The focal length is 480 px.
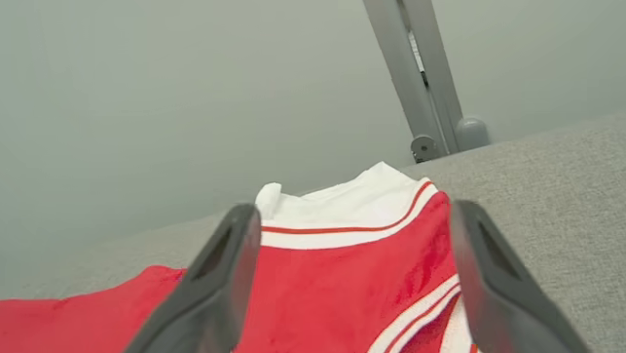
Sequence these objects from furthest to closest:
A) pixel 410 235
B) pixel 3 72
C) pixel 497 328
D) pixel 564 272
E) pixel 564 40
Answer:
pixel 3 72, pixel 564 40, pixel 410 235, pixel 564 272, pixel 497 328

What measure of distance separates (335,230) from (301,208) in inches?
2.40

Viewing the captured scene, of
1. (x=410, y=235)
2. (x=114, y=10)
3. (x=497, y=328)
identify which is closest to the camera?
(x=497, y=328)

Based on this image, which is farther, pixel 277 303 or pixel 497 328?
pixel 277 303

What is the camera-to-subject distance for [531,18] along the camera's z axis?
0.548m

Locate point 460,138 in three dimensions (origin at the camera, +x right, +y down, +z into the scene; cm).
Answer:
(20.4, -5.2, 65.6)

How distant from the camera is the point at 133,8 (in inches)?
25.09

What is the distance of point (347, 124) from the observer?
26.54 inches

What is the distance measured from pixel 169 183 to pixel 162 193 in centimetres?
2.9

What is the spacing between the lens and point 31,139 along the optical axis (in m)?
0.806

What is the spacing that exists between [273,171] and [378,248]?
1.551 feet

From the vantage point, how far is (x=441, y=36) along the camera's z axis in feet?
1.921

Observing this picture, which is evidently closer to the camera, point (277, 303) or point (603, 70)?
point (277, 303)

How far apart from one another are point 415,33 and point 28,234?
82.2 cm

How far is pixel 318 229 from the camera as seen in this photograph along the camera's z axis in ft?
1.037

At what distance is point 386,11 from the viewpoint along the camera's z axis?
0.579 meters

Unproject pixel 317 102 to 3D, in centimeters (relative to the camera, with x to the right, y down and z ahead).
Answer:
(0.8, -10.2, 66.6)

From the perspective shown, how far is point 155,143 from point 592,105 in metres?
0.624

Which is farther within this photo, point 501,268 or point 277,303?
point 277,303

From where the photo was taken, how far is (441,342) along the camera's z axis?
218 mm

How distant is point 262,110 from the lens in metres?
0.688

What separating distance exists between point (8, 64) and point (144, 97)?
212mm

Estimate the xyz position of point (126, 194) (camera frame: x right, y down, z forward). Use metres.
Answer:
(-0.318, 0.031, 0.834)
